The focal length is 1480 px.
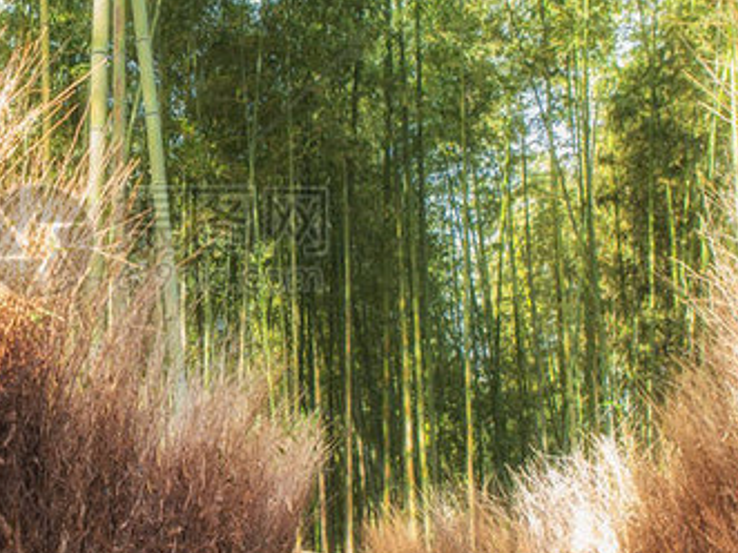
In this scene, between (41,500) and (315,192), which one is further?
(315,192)

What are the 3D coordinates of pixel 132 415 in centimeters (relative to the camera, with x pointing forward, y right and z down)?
(498, -80, 47)

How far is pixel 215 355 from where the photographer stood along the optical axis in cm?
1038

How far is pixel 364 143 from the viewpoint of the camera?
12207 millimetres

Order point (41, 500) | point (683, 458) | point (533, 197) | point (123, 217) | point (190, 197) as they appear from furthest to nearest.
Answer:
point (533, 197), point (190, 197), point (683, 458), point (123, 217), point (41, 500)

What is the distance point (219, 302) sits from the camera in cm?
1145

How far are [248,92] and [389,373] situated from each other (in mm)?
2602

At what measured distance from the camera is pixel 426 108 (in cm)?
1262

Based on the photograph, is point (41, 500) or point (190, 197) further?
point (190, 197)

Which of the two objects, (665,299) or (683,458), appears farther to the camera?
(665,299)

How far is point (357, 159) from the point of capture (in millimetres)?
12210

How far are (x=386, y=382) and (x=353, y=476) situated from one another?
1.31 metres

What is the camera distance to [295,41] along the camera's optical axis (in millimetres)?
11553

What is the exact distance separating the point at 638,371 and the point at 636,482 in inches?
174

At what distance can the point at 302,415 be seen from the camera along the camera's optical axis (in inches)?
417

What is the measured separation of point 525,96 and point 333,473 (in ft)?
12.1

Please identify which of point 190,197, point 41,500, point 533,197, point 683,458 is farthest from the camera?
point 533,197

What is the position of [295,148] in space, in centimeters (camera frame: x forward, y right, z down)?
(1183, -59, -102)

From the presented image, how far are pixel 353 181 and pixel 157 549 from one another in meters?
7.03

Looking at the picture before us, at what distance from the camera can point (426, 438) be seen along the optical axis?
12596 millimetres

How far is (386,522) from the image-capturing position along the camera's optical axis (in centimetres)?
1083

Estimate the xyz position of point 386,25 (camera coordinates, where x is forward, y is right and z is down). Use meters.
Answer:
(11.96, 0.14, -2.00)

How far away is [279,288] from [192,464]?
5941 mm
